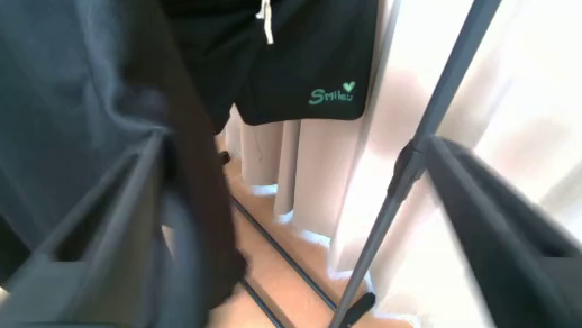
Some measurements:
| pixel (456,17) z-depth | 0.544 metres. |
| more distant of pixel (419,226) / pixel (303,193) | Pixel (303,193). |
| distance pixel (551,112) to pixel (388,238) | 0.536 metres. |
